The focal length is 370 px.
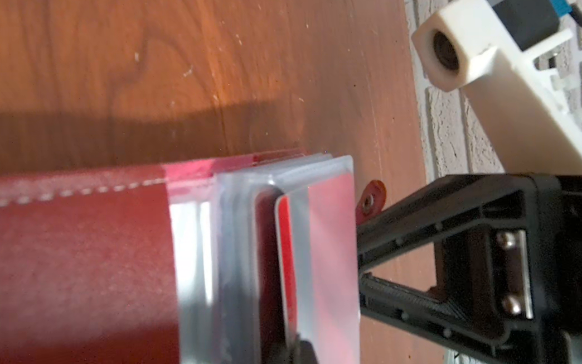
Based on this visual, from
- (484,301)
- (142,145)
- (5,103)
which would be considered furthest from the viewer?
(484,301)

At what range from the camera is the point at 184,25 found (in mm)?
106

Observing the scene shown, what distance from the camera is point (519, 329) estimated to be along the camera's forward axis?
0.443 ft

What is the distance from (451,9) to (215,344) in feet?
0.465

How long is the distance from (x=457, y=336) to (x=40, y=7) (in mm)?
157

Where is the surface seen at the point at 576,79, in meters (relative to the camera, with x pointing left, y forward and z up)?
(-0.365, 0.466, 0.124)

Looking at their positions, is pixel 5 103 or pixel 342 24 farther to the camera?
pixel 342 24

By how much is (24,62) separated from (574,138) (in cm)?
17.3

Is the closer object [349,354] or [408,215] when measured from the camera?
[349,354]

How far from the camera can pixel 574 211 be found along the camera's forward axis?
13.5 centimetres

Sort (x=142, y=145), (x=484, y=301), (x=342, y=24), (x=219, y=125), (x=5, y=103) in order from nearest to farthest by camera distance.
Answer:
(x=5, y=103) < (x=142, y=145) < (x=219, y=125) < (x=484, y=301) < (x=342, y=24)

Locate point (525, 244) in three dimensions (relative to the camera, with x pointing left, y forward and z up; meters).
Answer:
(-0.082, 0.132, -0.020)

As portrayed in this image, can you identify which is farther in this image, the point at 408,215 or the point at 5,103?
the point at 408,215

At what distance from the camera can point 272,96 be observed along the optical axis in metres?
0.150

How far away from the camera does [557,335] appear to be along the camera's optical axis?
0.130 meters

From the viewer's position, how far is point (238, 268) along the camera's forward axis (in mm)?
93

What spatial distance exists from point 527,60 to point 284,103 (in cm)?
9.9

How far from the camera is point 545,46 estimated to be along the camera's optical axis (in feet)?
0.480

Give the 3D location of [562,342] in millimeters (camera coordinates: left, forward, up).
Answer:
(-90, 129, -49)

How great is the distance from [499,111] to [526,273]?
0.067 m

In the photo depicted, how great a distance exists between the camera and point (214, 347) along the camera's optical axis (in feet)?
0.305

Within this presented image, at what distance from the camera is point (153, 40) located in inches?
3.74

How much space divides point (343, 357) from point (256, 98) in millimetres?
86
